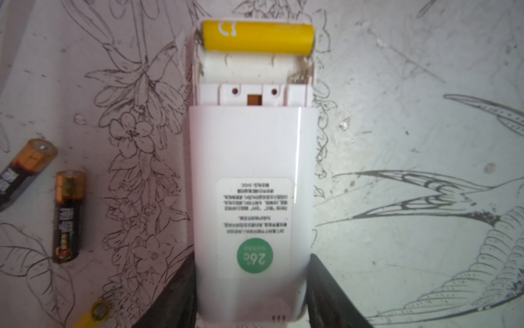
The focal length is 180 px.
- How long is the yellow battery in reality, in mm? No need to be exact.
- It measures roughly 45 millimeters.
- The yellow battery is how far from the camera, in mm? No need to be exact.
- That's 74 millimeters.
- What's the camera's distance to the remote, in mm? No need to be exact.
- The depth is 76 millimeters.
